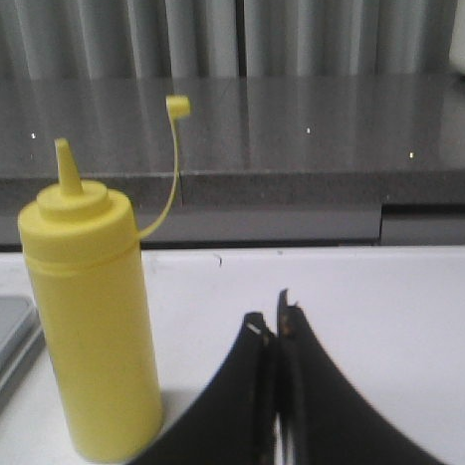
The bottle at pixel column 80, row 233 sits 6.9 inches from the gripper's fingertips.
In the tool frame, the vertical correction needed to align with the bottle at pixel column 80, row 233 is 1.1 inches down.
